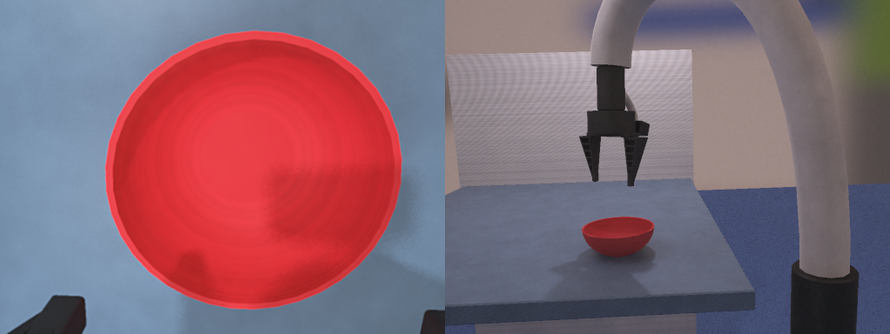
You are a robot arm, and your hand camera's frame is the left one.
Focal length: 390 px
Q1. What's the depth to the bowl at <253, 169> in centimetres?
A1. 20.7 cm

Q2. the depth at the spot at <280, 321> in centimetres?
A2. 24.4 cm

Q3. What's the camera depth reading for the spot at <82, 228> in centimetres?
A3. 22.2 cm

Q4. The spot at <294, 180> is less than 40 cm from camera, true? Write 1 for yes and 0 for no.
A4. 1

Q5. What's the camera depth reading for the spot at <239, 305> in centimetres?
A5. 18.5 cm

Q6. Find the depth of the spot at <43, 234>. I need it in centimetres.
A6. 22.3 cm

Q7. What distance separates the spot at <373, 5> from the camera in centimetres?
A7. 18.5 cm

